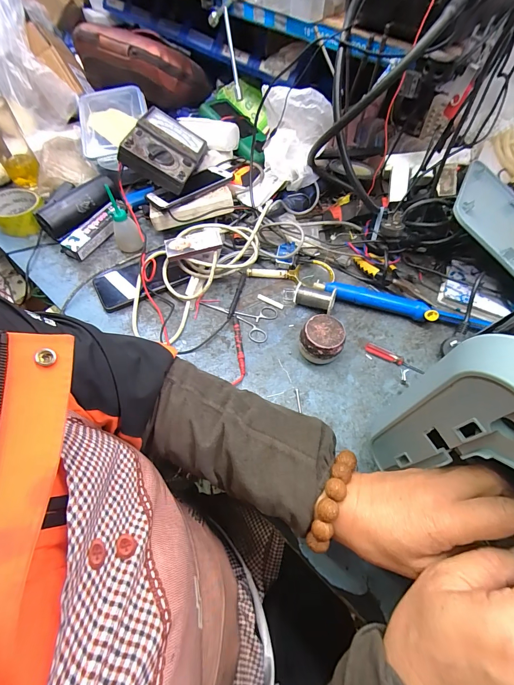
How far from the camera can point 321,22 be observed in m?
0.49

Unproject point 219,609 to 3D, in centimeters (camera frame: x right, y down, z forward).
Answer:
(-3.7, 26.8, 31.3)

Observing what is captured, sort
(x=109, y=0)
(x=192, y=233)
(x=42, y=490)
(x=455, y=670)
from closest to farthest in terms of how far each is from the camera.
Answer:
1. (x=42, y=490)
2. (x=455, y=670)
3. (x=192, y=233)
4. (x=109, y=0)

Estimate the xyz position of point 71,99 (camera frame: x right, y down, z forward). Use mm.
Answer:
(-377, -494, 636)

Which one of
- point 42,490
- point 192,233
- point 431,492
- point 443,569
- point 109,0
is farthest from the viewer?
point 109,0

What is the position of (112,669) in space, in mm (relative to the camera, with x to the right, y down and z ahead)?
(-82, 186, 178)

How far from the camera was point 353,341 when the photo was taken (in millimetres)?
494

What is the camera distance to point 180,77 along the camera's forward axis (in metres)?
0.64

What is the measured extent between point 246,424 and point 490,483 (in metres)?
0.20

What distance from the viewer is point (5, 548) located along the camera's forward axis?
0.460 feet

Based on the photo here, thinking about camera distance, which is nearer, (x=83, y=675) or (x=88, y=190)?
(x=83, y=675)

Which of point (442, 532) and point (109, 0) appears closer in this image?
point (442, 532)

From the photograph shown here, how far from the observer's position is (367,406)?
0.44 m

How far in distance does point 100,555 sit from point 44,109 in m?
0.82

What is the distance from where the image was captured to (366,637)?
0.22m

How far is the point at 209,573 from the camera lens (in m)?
0.33

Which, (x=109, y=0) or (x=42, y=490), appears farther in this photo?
(x=109, y=0)

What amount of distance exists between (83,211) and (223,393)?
18.54 inches

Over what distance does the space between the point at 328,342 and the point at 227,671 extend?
1.184 ft

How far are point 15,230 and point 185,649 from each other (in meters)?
0.67

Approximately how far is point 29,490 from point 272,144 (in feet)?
1.97

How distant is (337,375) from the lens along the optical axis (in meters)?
0.46

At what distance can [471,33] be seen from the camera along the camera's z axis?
1.384ft
